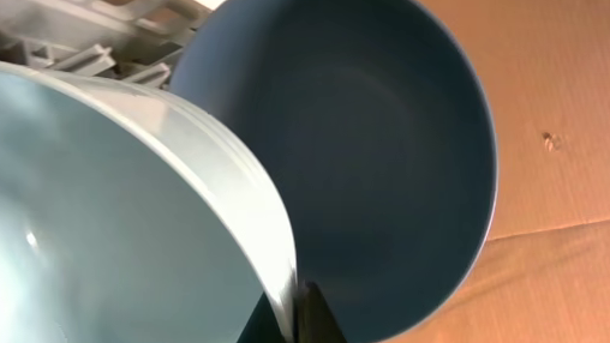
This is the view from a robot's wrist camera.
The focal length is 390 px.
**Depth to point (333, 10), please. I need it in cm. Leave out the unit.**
20.8

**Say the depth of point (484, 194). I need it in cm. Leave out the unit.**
17.0

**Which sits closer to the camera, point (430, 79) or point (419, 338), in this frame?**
point (430, 79)

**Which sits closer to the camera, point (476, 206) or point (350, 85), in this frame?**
point (476, 206)

